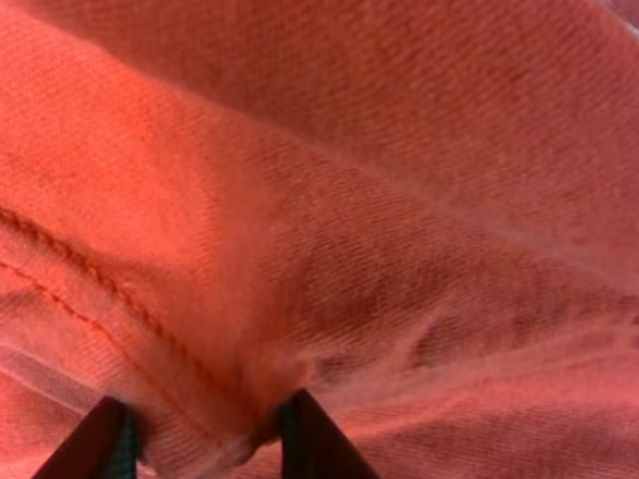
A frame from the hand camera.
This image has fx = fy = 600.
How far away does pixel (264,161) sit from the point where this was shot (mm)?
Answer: 75 mm
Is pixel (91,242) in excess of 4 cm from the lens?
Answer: yes
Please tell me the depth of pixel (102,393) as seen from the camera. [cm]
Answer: 8.3 cm
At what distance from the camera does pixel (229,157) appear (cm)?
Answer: 7.3 cm
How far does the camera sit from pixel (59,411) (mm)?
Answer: 87 mm
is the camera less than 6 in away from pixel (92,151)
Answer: yes
